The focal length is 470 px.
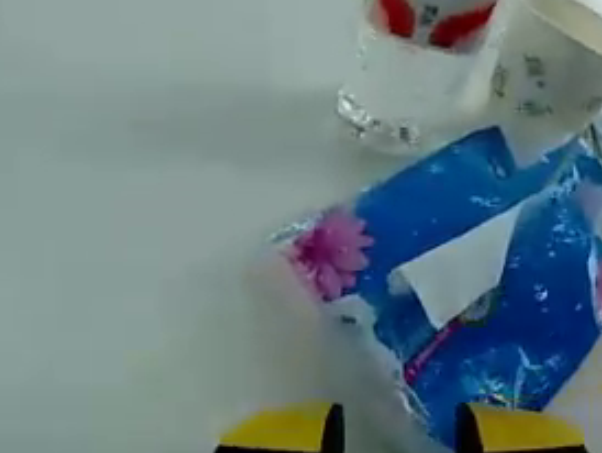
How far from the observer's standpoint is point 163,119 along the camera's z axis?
21.7 cm

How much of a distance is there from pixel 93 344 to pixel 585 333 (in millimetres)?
170

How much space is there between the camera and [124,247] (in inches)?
6.92

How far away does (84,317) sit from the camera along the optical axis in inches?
6.18

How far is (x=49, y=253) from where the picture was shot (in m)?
0.17

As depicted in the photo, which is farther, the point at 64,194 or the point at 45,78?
the point at 45,78

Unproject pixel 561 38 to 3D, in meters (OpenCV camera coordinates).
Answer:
(0.116, -0.087, 0.176)

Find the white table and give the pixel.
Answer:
(7, 135)

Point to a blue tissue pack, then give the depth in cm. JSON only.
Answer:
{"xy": [477, 289], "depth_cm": 13.0}

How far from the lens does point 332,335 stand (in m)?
0.16

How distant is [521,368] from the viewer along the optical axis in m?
0.13

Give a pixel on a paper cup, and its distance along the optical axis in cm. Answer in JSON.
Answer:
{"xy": [559, 58], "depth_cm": 18.2}

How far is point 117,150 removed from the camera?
20.4cm

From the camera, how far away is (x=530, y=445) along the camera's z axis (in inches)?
3.06

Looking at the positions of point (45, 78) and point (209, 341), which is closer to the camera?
point (209, 341)

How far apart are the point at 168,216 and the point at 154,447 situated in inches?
3.53

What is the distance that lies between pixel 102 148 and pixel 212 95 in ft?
0.20

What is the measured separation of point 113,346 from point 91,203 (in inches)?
2.53

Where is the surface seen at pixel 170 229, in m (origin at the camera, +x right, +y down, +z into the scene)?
(-0.053, 0.002, 0.182)

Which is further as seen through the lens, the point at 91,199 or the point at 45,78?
the point at 45,78
